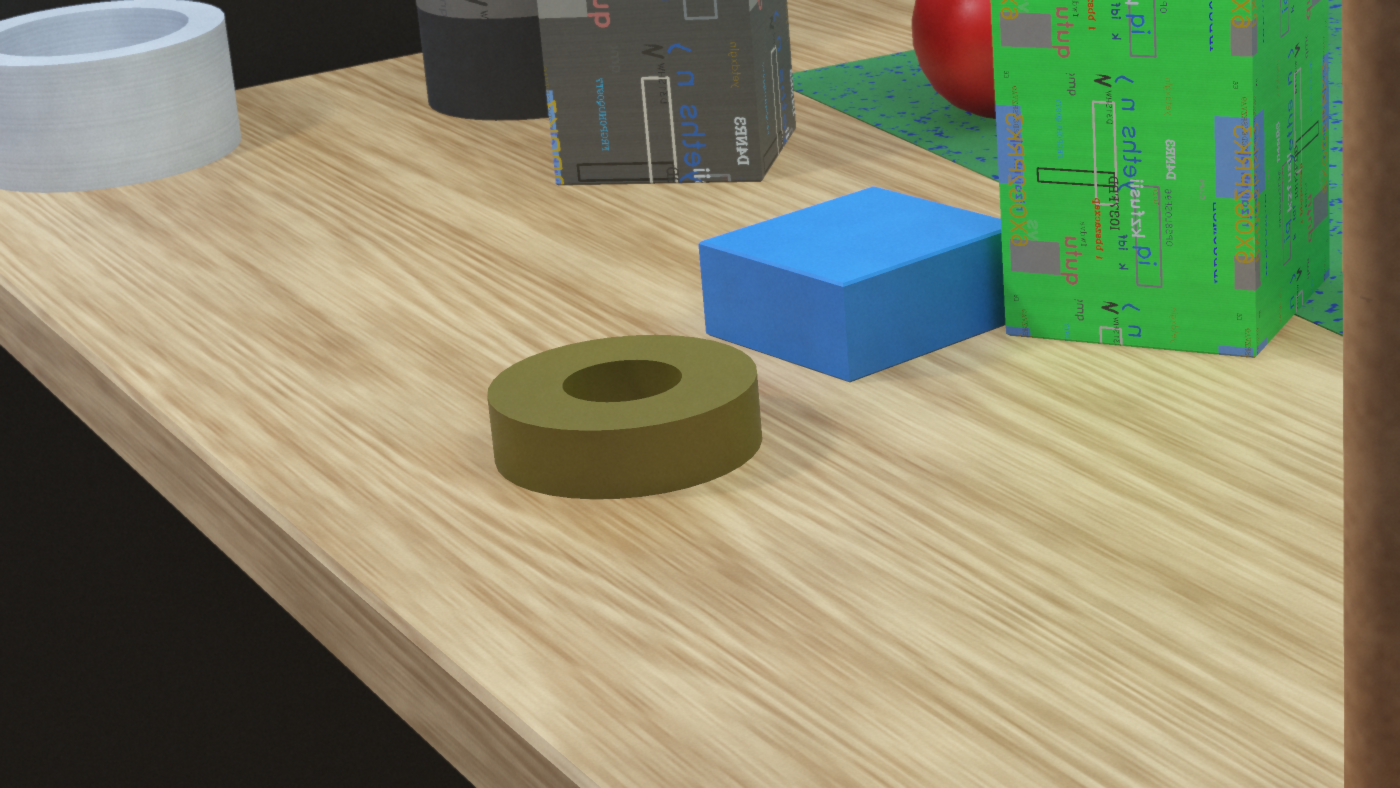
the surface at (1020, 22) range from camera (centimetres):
78.8
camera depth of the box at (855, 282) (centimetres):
79.2
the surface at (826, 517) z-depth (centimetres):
71.3
